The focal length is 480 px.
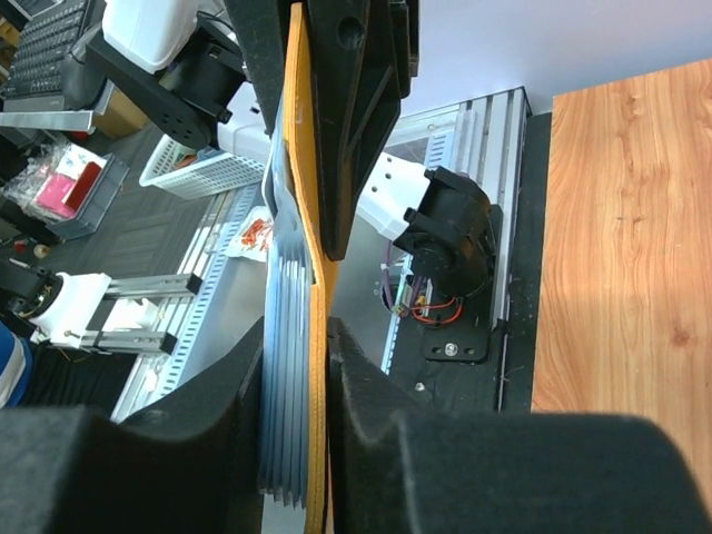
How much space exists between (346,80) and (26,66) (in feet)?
2.349

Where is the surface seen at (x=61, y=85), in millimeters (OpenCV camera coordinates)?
(-319, -197, 494)

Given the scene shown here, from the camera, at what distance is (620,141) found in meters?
0.558

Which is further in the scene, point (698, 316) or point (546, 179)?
point (546, 179)

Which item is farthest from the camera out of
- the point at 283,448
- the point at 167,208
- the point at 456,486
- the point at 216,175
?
the point at 167,208

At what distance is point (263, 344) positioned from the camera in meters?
0.112

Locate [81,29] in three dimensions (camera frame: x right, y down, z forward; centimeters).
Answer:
(-31.2, -27.0, 51.8)

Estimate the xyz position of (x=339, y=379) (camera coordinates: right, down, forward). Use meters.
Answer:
(-0.003, 0.022, 0.094)

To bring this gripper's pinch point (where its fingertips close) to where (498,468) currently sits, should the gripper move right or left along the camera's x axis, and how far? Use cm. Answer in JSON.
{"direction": "right", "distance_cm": 2.6}

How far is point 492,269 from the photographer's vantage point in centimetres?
53.0

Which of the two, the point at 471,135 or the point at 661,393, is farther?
the point at 471,135

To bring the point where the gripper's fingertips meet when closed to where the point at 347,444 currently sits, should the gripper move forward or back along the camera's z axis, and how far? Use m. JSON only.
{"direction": "back", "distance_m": 0.106}

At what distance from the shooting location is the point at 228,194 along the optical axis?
909 mm

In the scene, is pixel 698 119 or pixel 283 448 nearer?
pixel 283 448

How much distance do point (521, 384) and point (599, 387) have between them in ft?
0.218

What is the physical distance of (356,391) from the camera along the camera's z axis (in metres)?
0.087

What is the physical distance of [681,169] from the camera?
1.650 feet

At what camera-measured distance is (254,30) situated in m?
0.155

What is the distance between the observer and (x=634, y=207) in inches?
19.90

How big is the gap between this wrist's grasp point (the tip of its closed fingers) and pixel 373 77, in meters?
0.106

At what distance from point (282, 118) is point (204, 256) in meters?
0.748

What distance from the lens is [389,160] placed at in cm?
44.7

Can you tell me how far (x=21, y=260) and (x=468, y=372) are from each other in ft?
13.695

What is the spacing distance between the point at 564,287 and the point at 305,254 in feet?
1.436

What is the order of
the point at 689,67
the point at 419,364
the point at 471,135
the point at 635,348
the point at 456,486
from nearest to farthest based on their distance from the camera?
the point at 456,486, the point at 635,348, the point at 419,364, the point at 689,67, the point at 471,135

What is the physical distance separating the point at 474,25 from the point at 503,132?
0.141m

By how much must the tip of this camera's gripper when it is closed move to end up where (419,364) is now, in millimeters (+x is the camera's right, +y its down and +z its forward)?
(84, 86, 374)
